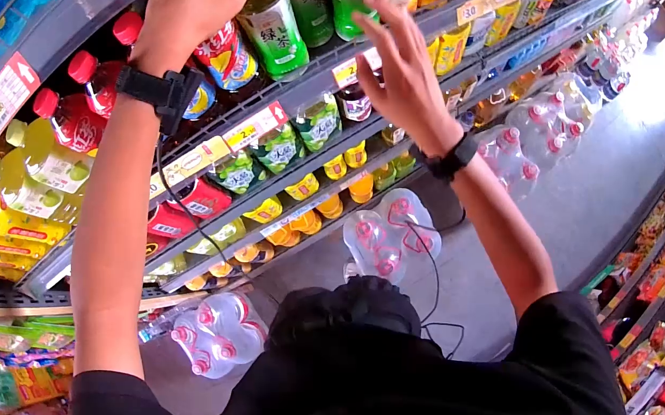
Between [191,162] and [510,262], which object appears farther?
[191,162]

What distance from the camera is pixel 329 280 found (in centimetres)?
158.9

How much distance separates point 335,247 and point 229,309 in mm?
535

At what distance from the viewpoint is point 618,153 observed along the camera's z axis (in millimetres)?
1401

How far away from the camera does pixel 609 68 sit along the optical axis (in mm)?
1365

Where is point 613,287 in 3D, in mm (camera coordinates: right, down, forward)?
(1296, 423, 1087)

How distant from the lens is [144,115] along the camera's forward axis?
0.707 ft

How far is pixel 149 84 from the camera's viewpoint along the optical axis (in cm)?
21.4

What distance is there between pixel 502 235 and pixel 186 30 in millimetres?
378

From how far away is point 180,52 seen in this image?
0.223m

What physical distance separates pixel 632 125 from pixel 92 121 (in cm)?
267.1

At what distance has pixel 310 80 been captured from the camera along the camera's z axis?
0.440m

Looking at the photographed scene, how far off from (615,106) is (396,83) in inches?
88.62

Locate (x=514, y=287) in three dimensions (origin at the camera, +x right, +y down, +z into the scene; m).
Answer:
(0.219, 0.103, 0.350)

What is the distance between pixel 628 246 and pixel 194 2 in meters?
1.963

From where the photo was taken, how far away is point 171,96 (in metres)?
0.231

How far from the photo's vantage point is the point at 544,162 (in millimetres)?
1297

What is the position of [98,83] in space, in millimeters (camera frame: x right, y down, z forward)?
(-250, -122, 264)

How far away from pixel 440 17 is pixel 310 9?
0.216 m
